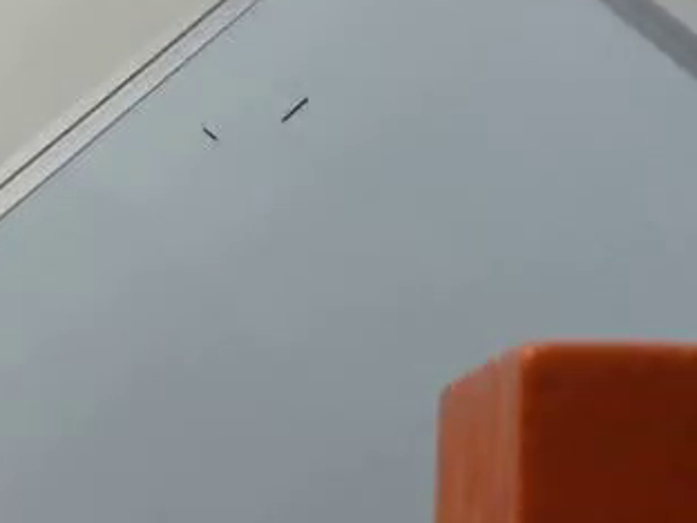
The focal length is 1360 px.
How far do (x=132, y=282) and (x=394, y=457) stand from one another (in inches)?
4.99

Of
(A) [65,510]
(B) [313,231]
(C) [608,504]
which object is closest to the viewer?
(C) [608,504]

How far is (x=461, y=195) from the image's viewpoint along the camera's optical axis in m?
0.59

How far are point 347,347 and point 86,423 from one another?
110 mm

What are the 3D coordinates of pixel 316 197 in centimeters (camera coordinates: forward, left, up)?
(57.8, 1.4, 2.7)

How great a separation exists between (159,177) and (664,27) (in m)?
0.24

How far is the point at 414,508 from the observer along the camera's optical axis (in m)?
0.53

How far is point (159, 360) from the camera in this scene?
53.6 cm

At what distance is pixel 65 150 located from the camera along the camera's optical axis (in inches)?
22.47

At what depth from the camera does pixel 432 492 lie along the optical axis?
1.739 feet

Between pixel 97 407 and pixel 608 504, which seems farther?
pixel 97 407

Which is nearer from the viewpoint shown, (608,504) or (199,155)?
(608,504)

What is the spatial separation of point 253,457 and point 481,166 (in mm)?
165

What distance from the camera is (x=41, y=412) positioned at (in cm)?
52.0

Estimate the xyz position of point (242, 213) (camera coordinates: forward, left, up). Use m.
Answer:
(0.570, 0.044, 0.020)

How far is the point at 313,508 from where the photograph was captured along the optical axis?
52.0 cm

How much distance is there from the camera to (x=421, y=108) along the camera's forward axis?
60.4 cm

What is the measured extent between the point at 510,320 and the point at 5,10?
25.8 cm

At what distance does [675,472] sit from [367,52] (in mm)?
526

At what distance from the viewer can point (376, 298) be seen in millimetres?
562

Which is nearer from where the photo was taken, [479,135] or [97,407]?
[97,407]

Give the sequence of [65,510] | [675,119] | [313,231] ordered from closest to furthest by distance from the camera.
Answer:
[65,510], [313,231], [675,119]

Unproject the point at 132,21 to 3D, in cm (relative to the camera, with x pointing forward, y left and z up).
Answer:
(60.8, 9.6, 10.6)
